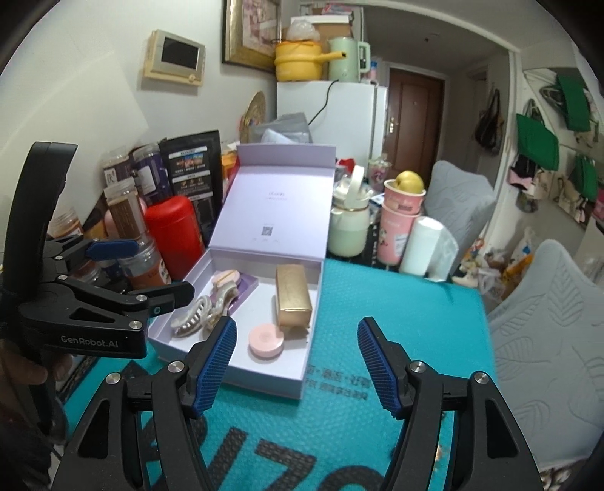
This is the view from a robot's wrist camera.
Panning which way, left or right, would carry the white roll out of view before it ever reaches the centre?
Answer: left
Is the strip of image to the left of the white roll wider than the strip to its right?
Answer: yes
